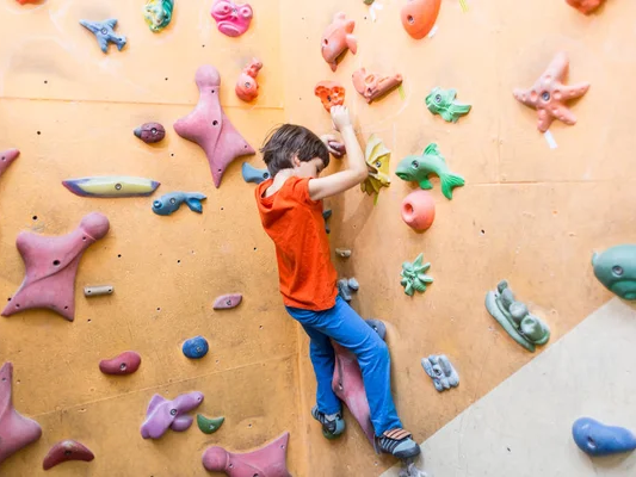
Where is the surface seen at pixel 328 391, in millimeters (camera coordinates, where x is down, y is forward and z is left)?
(603, 2004, -42)

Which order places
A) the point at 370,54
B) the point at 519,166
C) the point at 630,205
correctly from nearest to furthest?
the point at 630,205 → the point at 519,166 → the point at 370,54

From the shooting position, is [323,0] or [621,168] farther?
[323,0]

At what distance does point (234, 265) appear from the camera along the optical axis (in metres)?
2.16

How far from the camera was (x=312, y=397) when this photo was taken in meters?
2.25

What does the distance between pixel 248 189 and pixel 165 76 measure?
541 millimetres

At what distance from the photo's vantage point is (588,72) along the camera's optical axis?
3.63 ft

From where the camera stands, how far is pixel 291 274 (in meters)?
1.81

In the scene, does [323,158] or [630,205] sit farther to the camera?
[323,158]

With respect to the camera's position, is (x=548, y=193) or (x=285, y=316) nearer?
(x=548, y=193)

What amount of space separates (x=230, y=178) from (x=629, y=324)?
152 cm

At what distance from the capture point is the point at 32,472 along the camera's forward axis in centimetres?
190

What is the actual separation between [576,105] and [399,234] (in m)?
0.70

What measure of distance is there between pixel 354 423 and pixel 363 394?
9.4 inches

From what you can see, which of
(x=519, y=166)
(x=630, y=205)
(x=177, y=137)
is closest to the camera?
(x=630, y=205)

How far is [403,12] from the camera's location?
4.97 feet

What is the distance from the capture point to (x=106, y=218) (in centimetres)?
192

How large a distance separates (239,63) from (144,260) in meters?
0.88

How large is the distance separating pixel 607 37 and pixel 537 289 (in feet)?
1.94

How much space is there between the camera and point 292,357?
2.31 m

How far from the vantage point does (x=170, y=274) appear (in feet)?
6.73

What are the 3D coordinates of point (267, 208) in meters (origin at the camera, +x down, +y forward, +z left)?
(-0.10, 1.69, 0.17)

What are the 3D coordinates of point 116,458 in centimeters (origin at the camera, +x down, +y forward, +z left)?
(86, 200, 79)
